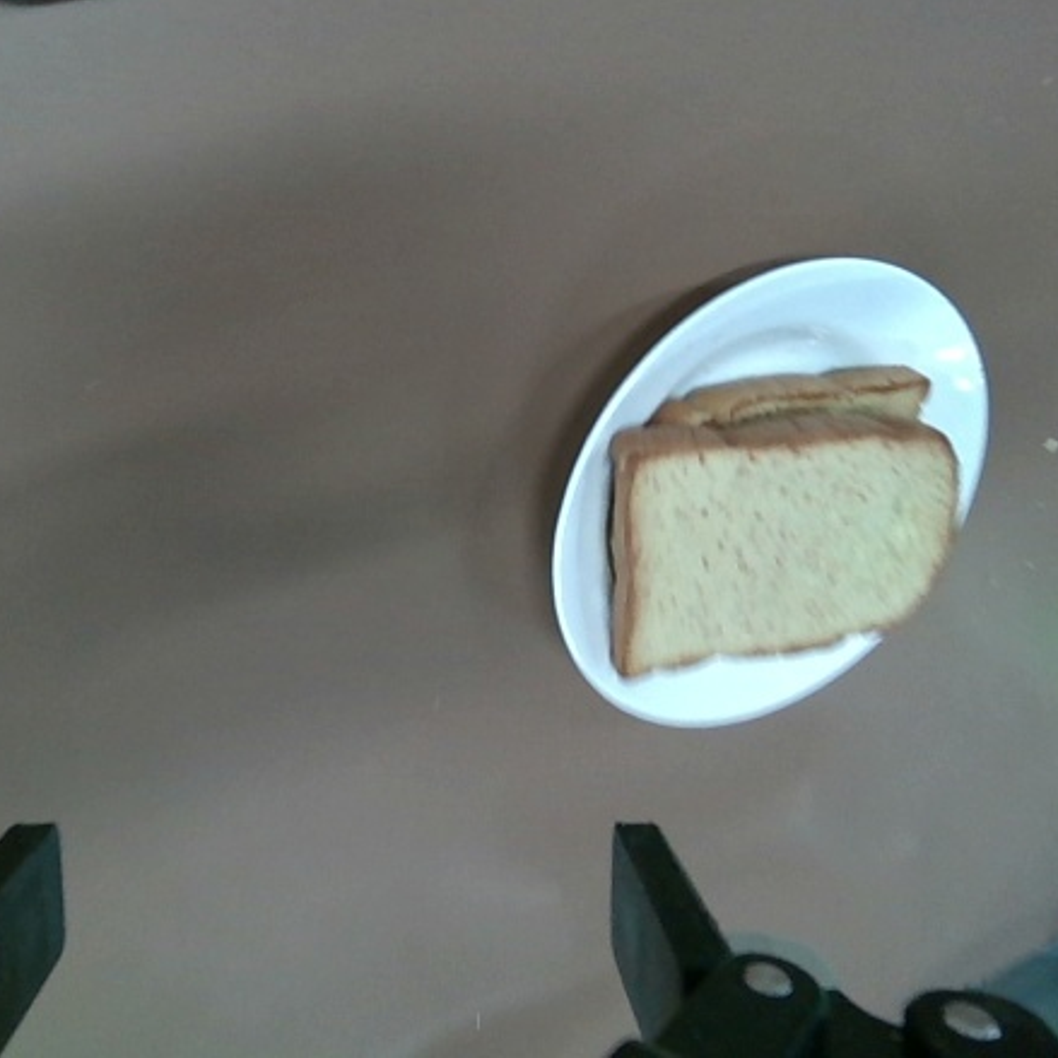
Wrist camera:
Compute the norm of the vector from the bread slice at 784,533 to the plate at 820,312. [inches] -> 4 inches.
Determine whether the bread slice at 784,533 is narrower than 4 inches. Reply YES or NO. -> NO.
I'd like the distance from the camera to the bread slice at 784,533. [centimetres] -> 37 centimetres.
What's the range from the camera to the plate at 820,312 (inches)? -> 15 inches.
